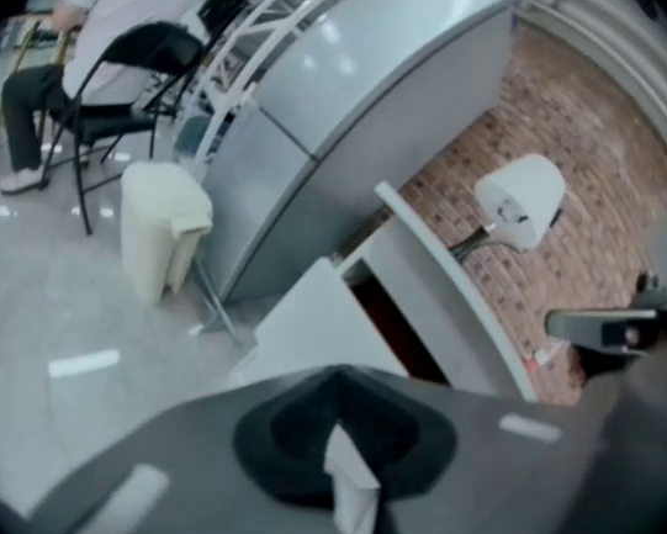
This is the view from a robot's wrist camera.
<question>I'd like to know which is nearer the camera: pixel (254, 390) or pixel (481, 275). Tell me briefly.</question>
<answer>Pixel (254, 390).</answer>
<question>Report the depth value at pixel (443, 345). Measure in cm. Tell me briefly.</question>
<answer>Around 21.6cm.</answer>
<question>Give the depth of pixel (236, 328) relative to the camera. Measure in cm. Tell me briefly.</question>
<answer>Roughly 71.0cm.</answer>
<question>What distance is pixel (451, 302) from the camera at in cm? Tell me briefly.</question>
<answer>Approximately 21.2cm.</answer>
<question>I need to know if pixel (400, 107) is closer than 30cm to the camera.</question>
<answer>No</answer>
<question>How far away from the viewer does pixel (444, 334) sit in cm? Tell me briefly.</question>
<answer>Looks like 21.6cm.</answer>
